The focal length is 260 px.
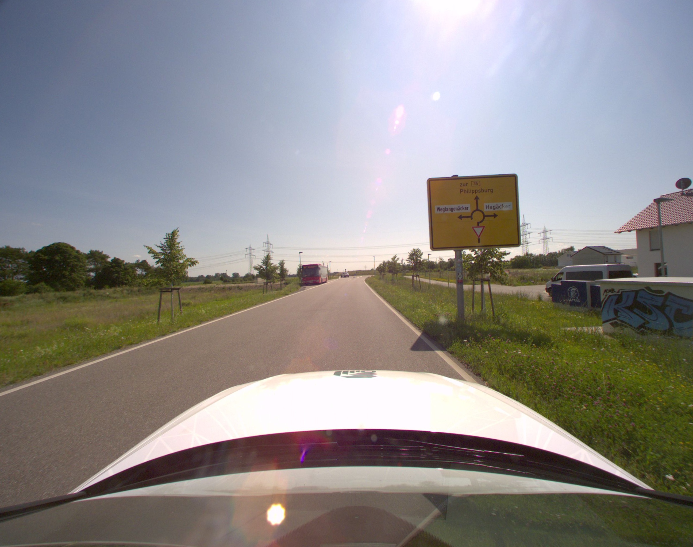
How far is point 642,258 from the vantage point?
20824mm

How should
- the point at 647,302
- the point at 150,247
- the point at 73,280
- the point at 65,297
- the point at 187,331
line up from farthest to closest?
the point at 73,280 → the point at 65,297 → the point at 150,247 → the point at 647,302 → the point at 187,331

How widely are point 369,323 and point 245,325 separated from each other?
12.2 ft

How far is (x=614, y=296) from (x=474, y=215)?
5364 millimetres

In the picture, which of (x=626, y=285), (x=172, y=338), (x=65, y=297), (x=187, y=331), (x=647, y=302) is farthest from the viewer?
(x=65, y=297)

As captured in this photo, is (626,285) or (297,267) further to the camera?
(297,267)

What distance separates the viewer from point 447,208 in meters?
8.75

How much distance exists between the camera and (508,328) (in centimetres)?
659

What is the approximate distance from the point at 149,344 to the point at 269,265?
1785cm

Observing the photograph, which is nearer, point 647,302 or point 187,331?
point 187,331

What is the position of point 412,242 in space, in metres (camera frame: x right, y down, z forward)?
(2.11, -1.01, 8.95)

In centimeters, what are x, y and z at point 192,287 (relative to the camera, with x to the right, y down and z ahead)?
(-4307, 426, 7028)

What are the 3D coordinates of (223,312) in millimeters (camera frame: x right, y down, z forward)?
(-5293, 1677, 10762)

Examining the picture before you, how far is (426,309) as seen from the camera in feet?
30.1

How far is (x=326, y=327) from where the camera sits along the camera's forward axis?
7251 mm

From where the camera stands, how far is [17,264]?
71419 mm

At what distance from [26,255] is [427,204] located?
11598cm

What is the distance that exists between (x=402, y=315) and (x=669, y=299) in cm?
729

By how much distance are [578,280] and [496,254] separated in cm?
605

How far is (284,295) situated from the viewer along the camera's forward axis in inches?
775

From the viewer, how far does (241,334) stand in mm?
6561

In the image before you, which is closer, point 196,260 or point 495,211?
point 495,211

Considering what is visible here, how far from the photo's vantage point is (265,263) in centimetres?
2352
